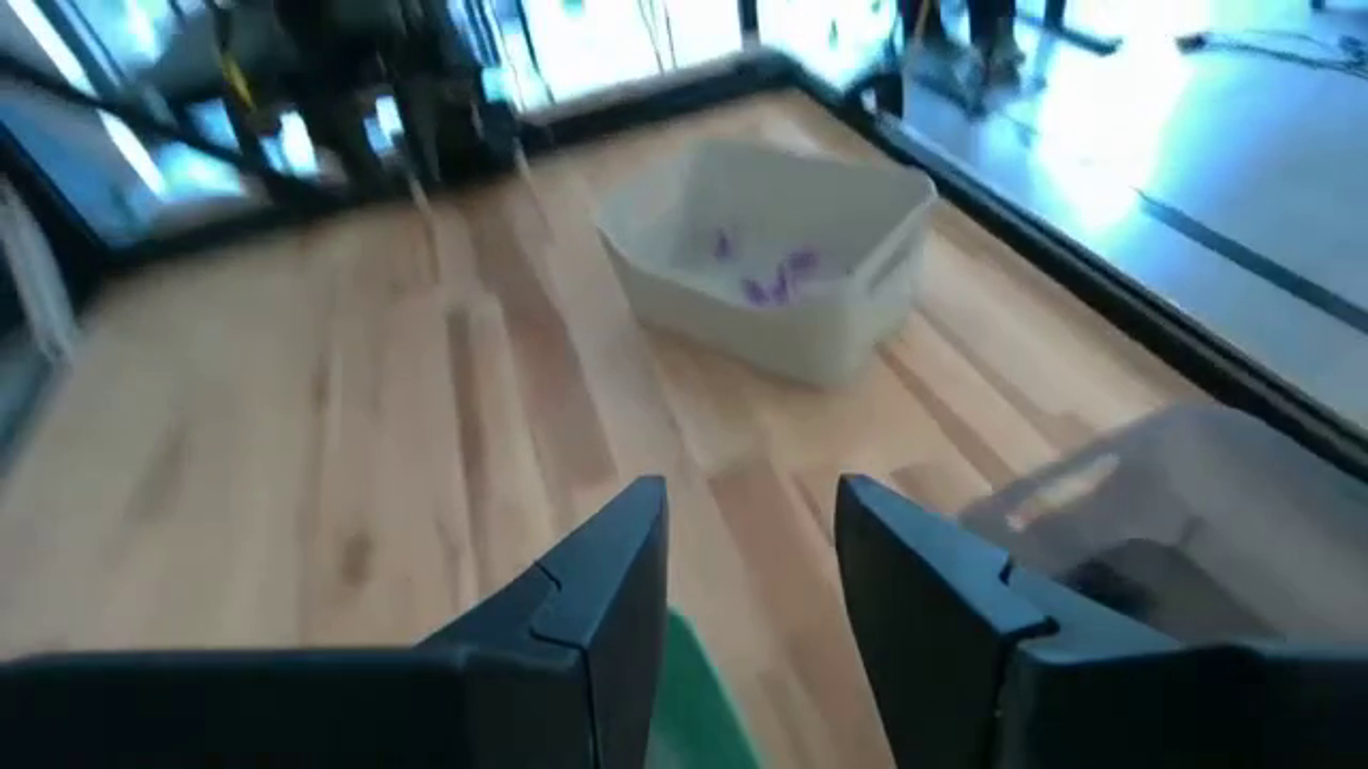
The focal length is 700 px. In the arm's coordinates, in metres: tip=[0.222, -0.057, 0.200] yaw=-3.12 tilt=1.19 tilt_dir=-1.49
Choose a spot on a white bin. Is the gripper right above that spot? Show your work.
White bin: at (762, 236)
Going straight down, the gripper lands: below the image
Gap right in the image ≈ 0.012 m
Gap up in the image ≈ 0.397 m
Image right, in the arm's axes = (cos(yaw), sin(yaw)) = (cos(-3.12), sin(-3.12)) = (-1.000, -0.022)
Image up, in the arm's axes = (-sin(yaw), cos(yaw)) = (0.022, -1.000)
Move = gap right × image right + gap up × image up = 0.012 × (-1.000, -0.022) + 0.397 × (0.022, -1.000) = (-0.003, -0.397) m
Goal = tip + move = (0.222, -0.057) + (-0.003, -0.397) = (0.219, -0.454) m
Length of the move = √((-0.003)² + (-0.397)²) = 0.397 m
Lined up (within 0.02 m)? 0.397 ≥ 0.02, so no
